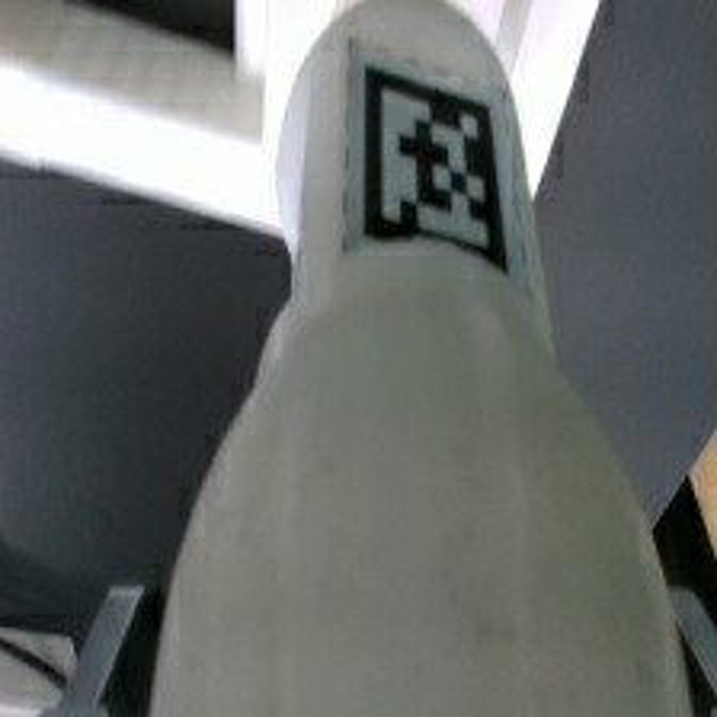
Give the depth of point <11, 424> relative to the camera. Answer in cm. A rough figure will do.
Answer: 28 cm
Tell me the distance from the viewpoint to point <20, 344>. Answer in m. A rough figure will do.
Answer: 0.25 m
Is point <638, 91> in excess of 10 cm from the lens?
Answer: yes
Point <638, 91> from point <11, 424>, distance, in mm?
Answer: 321 mm
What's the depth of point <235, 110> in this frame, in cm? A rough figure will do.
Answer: 18 cm
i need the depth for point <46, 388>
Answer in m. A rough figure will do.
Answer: 0.27 m
